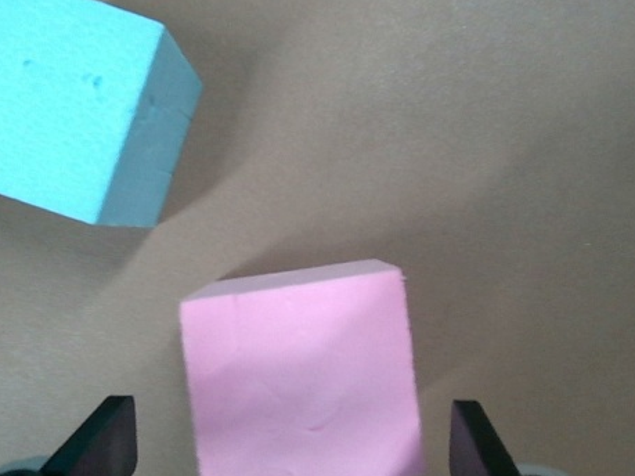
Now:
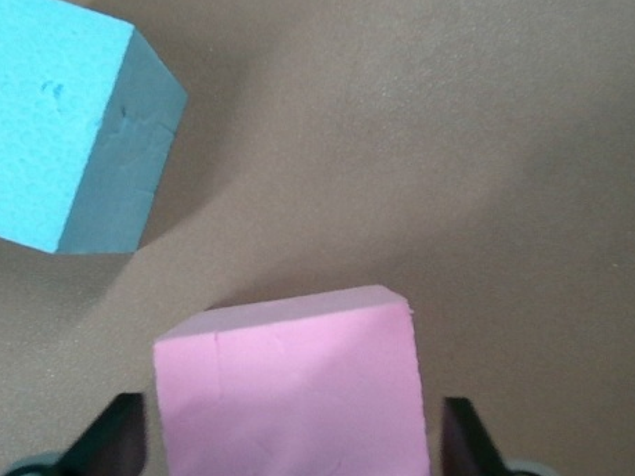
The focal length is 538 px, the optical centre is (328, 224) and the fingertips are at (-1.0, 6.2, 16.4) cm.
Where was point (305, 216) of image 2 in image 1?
[308, 196]
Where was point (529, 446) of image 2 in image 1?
[506, 405]
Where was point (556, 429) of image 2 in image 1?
[531, 391]
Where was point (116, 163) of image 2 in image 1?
[144, 147]
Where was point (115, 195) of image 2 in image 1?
[142, 175]
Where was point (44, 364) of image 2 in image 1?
[72, 328]
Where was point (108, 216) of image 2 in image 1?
[136, 193]
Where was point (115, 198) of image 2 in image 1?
[142, 177]
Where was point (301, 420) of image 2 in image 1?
[307, 370]
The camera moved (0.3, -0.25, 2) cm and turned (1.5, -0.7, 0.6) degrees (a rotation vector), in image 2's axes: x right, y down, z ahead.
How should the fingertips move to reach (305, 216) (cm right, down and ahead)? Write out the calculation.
Match in image 1: (308, 196)
Lens distortion: small
Without the rotation = (308, 196) rotated by (-1.5, 0.7, -0.6) degrees = (314, 210)
Disparity in x = 314 - 305 = 9 px, too small to triangulate
Depth by eye ≈ 19.1 cm
Right of the camera = (x - centre x) * depth / focal length = (305 - 328) * 19.1 / 538 = -0.8 cm
Down from the camera = (y - centre y) * depth / focal length = (216 - 224) * 19.1 / 538 = -0.3 cm
From the fingertips = (right, down, depth) - fingertips = (-0.8, -0.3, 19.1) - (-1.0, 6.2, 16.4) = (0.2, -6.5, 2.7) cm
Would the fingertips close on that exact spot? no
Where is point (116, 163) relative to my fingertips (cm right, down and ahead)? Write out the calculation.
Match in image 1: (144, 147)
Lens distortion: small
Without the rotation = (144, 147) rotated by (-1.5, 0.7, -0.6) degrees = (151, 163)
Disparity in x = 151 - 116 = 35 px
Pixels from centre = 151 - 328 = -177 px
Depth = (focal length * move right - pixels from centre * move ahead) / disparity = (538 * 0.3 - (-177) * 2) / 35 = (161.4 - (-354)) / 35 = 515.4 / 35 = 14.7 cm
Right of the camera = (x - centre x) * depth / focal length = (116 - 328) * 14.7 / 538 = -5.8 cm
Down from the camera = (y - centre y) * depth / focal length = (163 - 224) * 14.7 / 538 = -1.7 cm
From the fingertips = (right, down, depth) - fingertips = (-5.8, -1.7, 14.7) - (-1.0, 6.2, 16.4) = (-4.8, -7.9, -1.7) cm
Would the fingertips close on that exact spot? no
